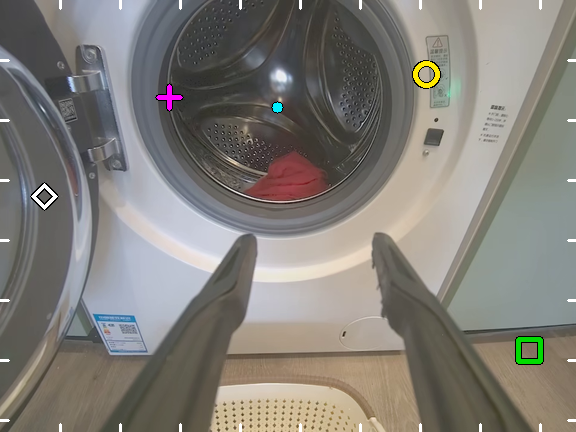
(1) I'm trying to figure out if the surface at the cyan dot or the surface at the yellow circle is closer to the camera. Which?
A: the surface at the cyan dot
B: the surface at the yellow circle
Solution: B
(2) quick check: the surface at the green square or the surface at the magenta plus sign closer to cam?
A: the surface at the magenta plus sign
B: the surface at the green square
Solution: A
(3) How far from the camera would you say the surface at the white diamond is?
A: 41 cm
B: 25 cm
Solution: B
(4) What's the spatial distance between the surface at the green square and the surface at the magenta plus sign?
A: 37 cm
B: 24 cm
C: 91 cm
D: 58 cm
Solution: C
